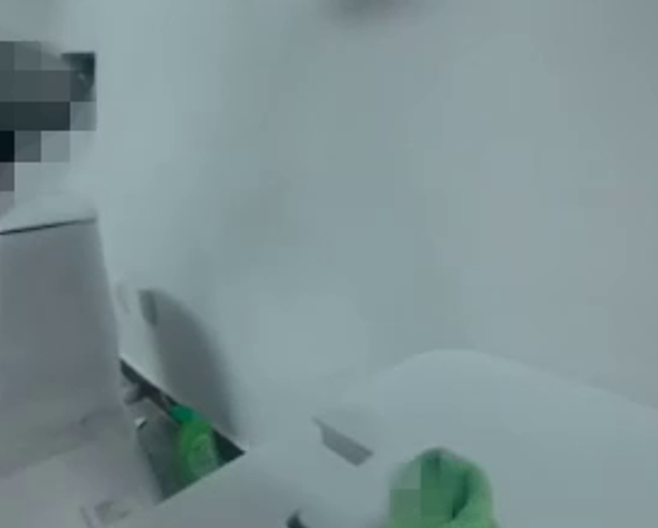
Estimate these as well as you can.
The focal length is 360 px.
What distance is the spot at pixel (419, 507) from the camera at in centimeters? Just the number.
10.2

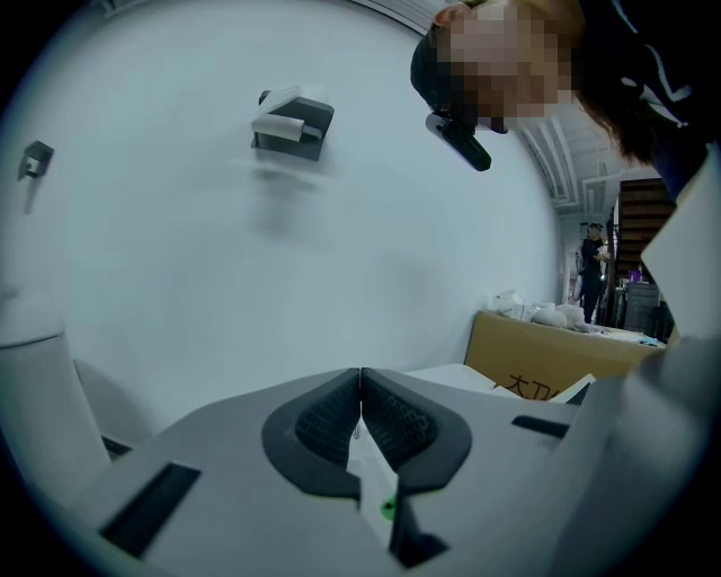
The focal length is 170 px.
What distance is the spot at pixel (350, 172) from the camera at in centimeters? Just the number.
41.4

